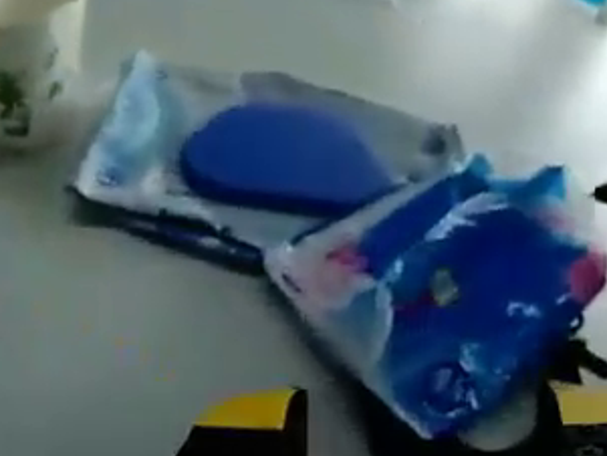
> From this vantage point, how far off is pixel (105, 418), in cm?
Approximately 13.8 cm.
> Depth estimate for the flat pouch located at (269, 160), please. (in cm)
Approximately 22.0 cm.
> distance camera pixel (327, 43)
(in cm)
Approximately 33.8 cm.
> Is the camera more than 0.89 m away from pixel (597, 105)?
No.
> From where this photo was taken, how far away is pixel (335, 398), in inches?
Approximately 6.3 in.
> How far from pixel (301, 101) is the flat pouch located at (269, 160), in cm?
Approximately 5.6 cm.
